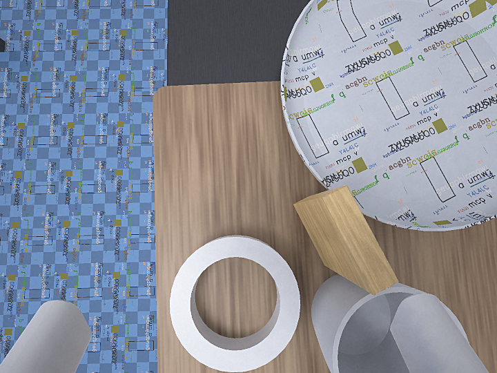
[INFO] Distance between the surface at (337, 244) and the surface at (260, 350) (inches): 4.7 inches
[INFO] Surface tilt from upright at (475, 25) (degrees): 66°
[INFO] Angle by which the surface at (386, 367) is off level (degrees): 84°
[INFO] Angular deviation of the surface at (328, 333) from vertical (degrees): 2°
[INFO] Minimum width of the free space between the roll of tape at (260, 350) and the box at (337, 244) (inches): 1.2 inches
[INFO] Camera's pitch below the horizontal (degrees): 84°
